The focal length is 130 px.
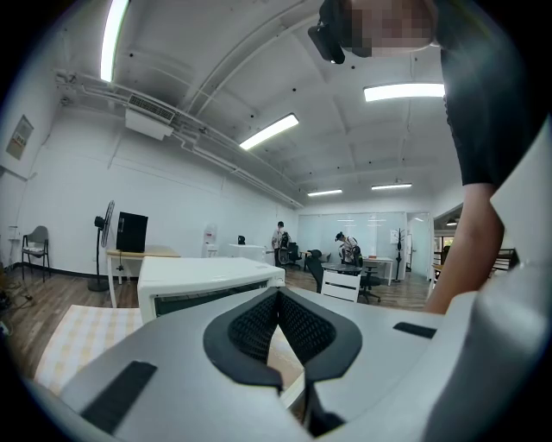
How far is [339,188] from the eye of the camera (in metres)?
3.799

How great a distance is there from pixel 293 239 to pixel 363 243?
2.786 m

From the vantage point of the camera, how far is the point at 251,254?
1.653m

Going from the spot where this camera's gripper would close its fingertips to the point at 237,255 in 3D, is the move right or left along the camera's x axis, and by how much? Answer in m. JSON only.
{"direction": "left", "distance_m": 0.467}

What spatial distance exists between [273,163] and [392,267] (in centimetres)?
518.2

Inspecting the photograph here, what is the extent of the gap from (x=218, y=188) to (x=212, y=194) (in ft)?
0.779

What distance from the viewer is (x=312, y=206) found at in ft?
18.041

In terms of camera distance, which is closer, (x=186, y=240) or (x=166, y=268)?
(x=166, y=268)

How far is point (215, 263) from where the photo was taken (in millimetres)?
419

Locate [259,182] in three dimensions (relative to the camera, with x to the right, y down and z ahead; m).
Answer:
(-0.447, -1.118, 3.549)

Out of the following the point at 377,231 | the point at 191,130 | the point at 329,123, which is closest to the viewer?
the point at 191,130

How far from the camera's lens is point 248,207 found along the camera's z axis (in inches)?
151.60

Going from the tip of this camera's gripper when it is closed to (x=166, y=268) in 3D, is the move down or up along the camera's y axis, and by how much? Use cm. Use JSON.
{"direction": "down", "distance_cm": 6.6}

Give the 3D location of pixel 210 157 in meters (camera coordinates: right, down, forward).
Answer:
(-1.409, -1.407, 2.483)

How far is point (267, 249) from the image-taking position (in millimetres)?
4434

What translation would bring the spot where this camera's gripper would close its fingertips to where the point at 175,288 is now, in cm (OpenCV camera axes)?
(-19.5, 7.2, 8.4)

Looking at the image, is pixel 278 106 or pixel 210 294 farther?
pixel 278 106

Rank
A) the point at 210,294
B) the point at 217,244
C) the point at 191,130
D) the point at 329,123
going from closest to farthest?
1. the point at 210,294
2. the point at 191,130
3. the point at 329,123
4. the point at 217,244

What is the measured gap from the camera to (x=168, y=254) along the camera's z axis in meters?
1.591

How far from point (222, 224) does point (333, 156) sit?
3.681 metres

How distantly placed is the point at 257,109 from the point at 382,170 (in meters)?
3.782

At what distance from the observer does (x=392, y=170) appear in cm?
295.9

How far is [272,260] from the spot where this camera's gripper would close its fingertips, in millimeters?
4500

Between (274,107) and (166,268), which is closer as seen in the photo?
(166,268)

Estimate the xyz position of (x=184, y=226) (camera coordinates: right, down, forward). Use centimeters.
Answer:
(-195.6, 9.1, 247.3)

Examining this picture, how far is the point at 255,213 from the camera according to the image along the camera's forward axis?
4.060 m

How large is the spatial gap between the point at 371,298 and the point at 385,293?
658mm
